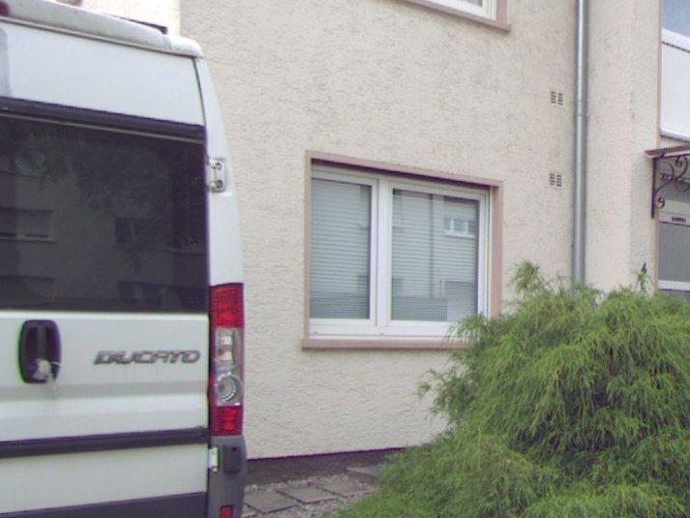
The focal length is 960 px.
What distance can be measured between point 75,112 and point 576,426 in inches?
94.9

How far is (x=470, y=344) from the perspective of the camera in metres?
5.23

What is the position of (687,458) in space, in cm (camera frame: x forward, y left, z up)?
(410, -154, -86)

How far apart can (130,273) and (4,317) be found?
17.8 inches

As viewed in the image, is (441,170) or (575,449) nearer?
(575,449)

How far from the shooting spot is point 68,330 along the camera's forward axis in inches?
147

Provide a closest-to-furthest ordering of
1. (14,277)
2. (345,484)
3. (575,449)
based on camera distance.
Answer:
(14,277) → (575,449) → (345,484)

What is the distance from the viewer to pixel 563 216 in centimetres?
896

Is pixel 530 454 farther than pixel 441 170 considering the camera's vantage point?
No

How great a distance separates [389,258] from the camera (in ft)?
26.7

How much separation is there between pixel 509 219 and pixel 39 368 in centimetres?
563

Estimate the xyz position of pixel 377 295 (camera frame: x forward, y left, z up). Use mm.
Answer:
(8076, -289, -298)

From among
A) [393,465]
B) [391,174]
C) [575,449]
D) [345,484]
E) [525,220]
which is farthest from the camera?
[525,220]

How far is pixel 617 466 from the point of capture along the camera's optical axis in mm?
4148

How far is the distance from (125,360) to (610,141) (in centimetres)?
609

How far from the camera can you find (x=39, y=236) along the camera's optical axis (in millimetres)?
3733

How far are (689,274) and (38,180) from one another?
687 cm

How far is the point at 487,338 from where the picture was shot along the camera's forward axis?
525 centimetres

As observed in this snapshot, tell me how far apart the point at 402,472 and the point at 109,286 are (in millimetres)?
2034

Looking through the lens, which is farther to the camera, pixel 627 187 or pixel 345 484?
pixel 627 187

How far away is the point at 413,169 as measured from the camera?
26.9 ft

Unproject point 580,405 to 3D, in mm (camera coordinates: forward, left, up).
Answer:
(4361, -1095, -654)

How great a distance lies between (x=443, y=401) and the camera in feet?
17.0
